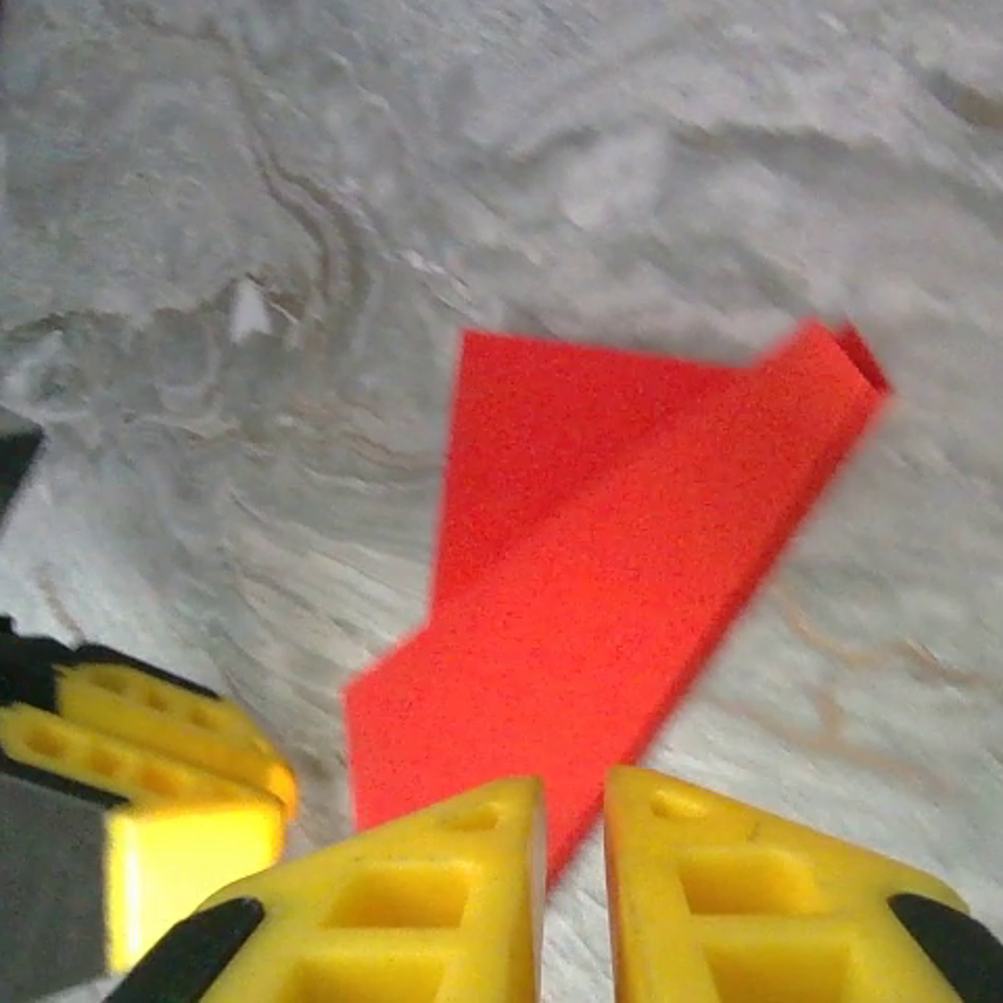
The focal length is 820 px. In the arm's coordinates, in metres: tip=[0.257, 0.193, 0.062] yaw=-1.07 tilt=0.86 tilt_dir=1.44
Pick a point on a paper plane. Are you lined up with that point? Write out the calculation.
Paper plane: at (607, 567)
Where the gripper would land if lowered straight down: (779, 731)
Offset right in the image ≈ -0.032 m
Offset up in the image ≈ 0.025 m
Image right, in the arm's axes = (cos(yaw), sin(yaw)) = (cos(-1.07), sin(-1.07)) = (0.480, -0.877)
Image up, in the arm's axes = (-sin(yaw), cos(yaw)) = (0.877, 0.480)
Move = offset right × image right + offset up × image up = -0.032 × (0.480, -0.877) + 0.025 × (0.877, 0.480) = (0.007, 0.040) m
Target = tip + move = (0.257, 0.193) + (0.007, 0.040) = (0.264, 0.233) m
Distance to move = √(0.007² + 0.040²) = 0.041 m
Lined up (within 0.02 m)? 0.041 ≥ 0.02, so no
